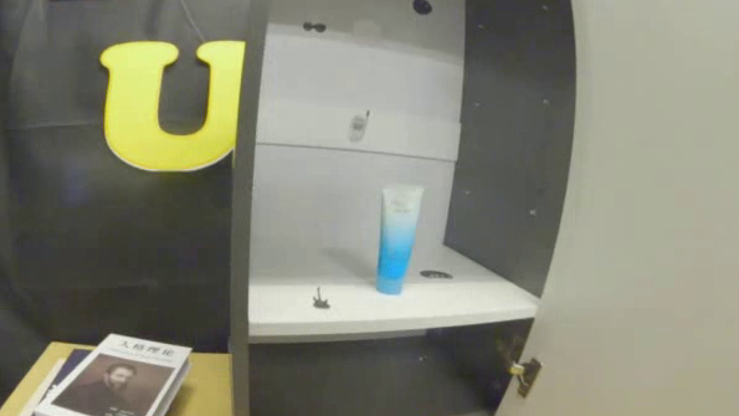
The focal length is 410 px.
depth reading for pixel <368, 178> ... 649 millimetres
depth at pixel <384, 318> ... 375 millimetres
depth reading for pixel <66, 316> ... 665 millimetres
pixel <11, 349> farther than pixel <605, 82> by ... 227 millimetres
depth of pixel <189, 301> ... 777 millimetres
